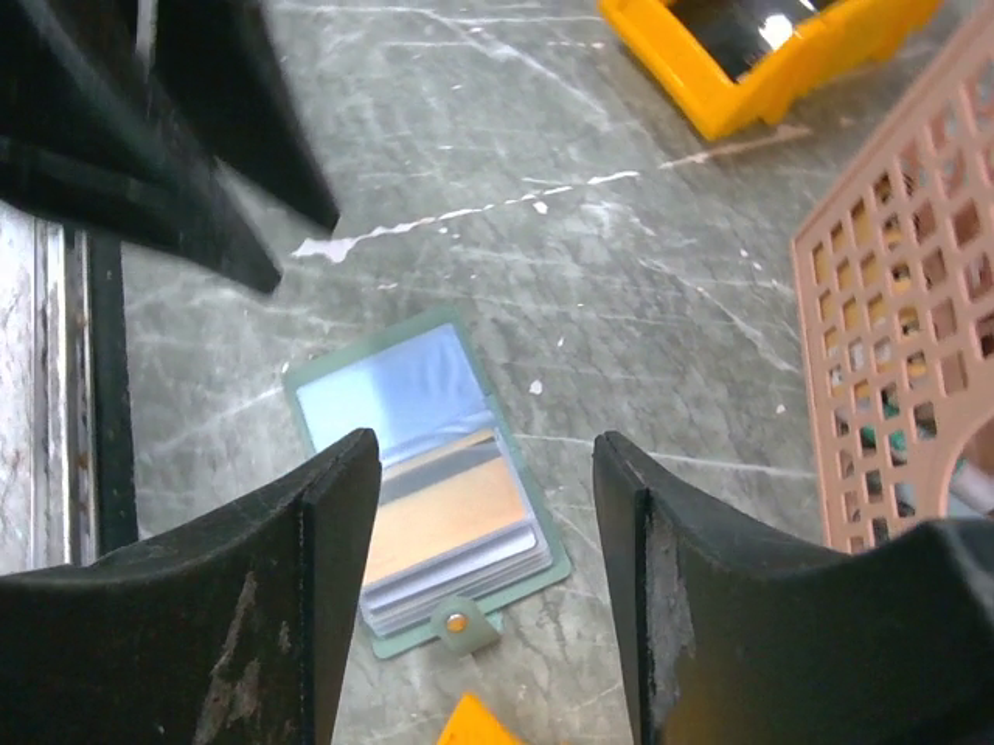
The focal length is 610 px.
- How deep is the yellow bin @ (x=854, y=31) relative to the fingertips, in the gripper's pointing direction?
- approx. 26.9 cm
- Q: lateral offset of the yellow bin @ (x=854, y=31) from the end effector's fingertips.
- right: 19.1 cm
